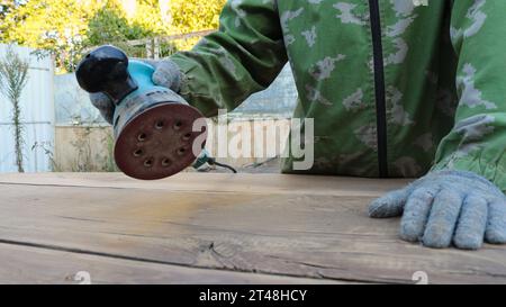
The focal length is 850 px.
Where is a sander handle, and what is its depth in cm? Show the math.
Pixel: (107, 73)
Endpoints: (81, 61), (136, 89)
Size in the image = √((136 − 81)² + (89 − 61)²) = 62 px
True size ≈ 8.1 cm
Depth = focal length × true size ÷ size in the image = 850 × 8.1 ÷ 62 = 111.0 cm
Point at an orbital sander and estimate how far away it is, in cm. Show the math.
Pixel: (144, 116)
Endpoints: (92, 51), (186, 166)
Size in the image = √((186 − 92)² + (166 − 51)²) = 149 px
True size ≈ 19.4 cm
Depth = focal length × true size ÷ size in the image = 850 × 19.4 ÷ 149 = 110.7 cm
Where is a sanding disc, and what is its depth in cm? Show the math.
Pixel: (159, 142)
Endpoints: (118, 165), (201, 117)
Size in the image = √((201 − 118)² + (165 − 117)²) = 96 px
True size ≈ 12.5 cm
Depth = focal length × true size ÷ size in the image = 850 × 12.5 ÷ 96 = 110.7 cm
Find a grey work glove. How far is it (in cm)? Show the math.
Pixel: (159, 78)
Endpoints: (96, 107), (178, 68)
Size in the image = √((178 − 96)² + (107 − 68)²) = 91 px
True size ≈ 12.8 cm
Depth = focal length × true size ÷ size in the image = 850 × 12.8 ÷ 91 = 119.6 cm
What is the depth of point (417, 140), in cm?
138.5
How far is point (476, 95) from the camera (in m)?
1.05
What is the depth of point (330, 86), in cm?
141.4
